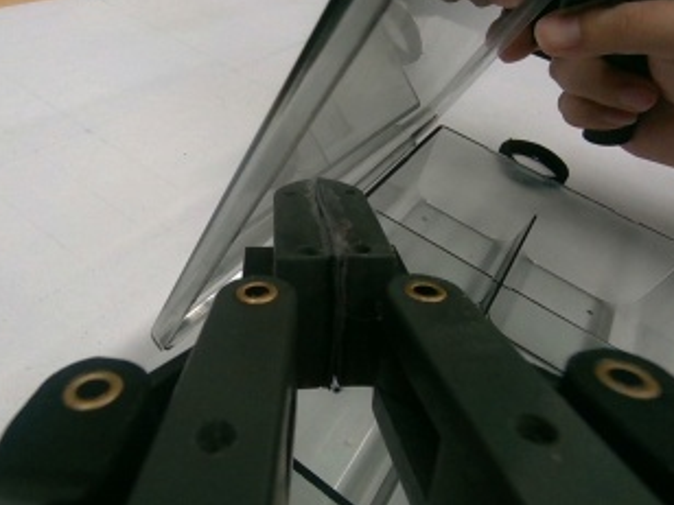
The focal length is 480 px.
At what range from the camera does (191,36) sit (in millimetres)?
344

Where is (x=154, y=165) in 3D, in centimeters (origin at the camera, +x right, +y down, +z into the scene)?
(-9.3, -4.4, 23.1)

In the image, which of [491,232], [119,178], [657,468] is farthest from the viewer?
[491,232]

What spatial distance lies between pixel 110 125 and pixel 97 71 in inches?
2.43

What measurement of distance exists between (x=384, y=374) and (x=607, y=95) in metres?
0.213

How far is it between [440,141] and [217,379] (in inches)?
8.01

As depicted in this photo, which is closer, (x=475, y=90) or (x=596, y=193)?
(x=596, y=193)

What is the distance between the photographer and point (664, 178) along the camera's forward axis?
1.209 feet

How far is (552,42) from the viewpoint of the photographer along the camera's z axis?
212mm

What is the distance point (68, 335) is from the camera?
0.518 feet

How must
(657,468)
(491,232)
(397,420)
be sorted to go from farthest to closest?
(491,232)
(397,420)
(657,468)

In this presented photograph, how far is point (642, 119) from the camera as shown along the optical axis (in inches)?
9.84

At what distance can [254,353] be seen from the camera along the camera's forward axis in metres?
0.063

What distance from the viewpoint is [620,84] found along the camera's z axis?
22.9 centimetres

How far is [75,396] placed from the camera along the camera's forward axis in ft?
0.187

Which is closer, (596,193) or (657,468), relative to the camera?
(657,468)

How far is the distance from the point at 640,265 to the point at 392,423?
0.664 feet

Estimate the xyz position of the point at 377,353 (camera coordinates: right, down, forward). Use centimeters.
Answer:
(0.7, 1.8, 8.7)

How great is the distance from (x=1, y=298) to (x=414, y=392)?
15.9 cm

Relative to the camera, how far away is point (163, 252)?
0.195 meters

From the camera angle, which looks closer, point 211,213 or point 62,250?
point 62,250

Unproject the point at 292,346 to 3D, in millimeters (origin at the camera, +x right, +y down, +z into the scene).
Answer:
(-6, 13, 66)

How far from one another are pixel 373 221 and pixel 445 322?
0.111 ft
